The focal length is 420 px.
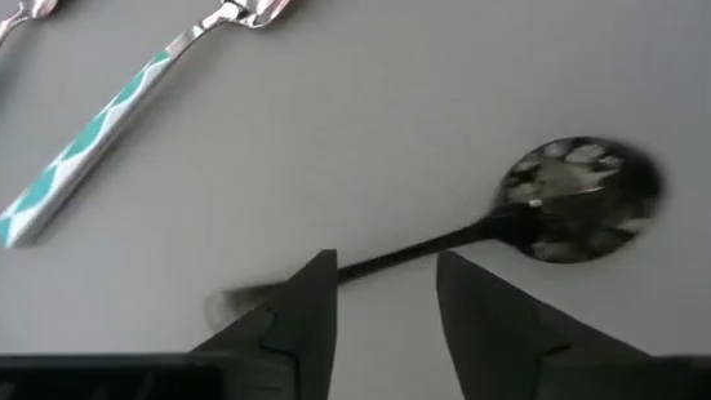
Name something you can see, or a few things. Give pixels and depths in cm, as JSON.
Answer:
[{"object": "black spoon", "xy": [554, 204], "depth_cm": 13.3}]

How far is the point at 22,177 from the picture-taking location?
196 mm

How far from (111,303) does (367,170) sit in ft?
0.416

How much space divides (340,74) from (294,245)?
0.068 m

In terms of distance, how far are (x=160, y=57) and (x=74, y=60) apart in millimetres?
56

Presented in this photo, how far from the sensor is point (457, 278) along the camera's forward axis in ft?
0.292

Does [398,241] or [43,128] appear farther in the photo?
[43,128]

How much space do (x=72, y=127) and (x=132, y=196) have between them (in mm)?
48

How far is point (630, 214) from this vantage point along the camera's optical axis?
0.428 feet

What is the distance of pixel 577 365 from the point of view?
5.4cm

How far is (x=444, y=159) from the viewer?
0.148 m

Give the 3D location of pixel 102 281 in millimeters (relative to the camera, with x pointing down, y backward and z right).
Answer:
(36, -182, -112)

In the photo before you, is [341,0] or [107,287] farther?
[107,287]

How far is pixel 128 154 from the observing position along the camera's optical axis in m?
0.182

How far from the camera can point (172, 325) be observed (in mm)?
173

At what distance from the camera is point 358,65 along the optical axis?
0.158 metres

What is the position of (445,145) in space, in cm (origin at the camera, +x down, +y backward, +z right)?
(-2.0, -14.9, 3.2)

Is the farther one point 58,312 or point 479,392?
point 58,312
